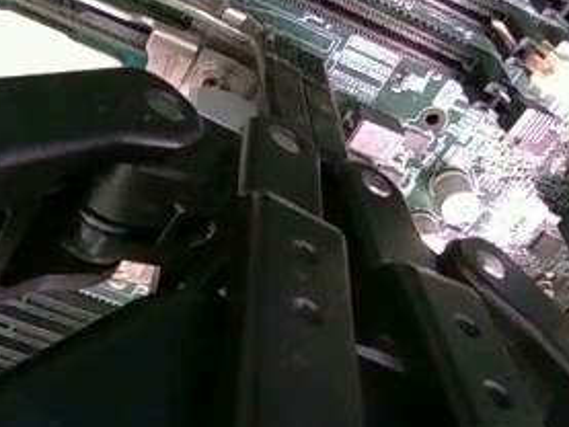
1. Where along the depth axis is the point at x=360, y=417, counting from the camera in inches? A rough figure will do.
3 inches
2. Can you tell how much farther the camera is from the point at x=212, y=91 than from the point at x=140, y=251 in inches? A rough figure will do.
1 inch
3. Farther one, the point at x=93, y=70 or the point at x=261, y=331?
the point at x=93, y=70
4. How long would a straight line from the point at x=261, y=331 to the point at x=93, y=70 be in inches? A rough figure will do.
2 inches
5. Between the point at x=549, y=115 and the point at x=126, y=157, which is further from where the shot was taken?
the point at x=549, y=115
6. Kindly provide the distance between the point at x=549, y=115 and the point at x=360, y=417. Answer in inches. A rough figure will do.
3 inches
